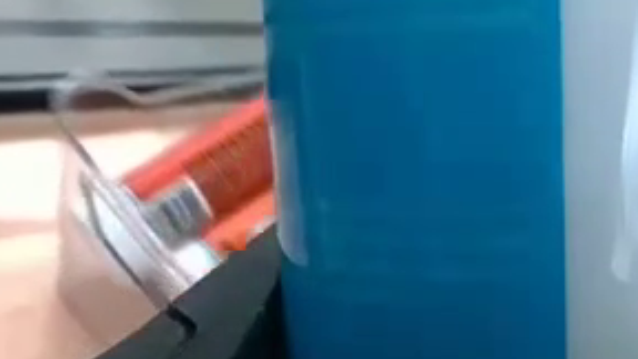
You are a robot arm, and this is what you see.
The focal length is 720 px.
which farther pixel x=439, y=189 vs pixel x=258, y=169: Pixel x=258, y=169.
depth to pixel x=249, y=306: 3.1 inches.
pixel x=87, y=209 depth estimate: 15.4 inches.
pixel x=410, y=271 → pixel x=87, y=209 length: 13.6 inches.
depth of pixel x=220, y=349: 2.8 inches.
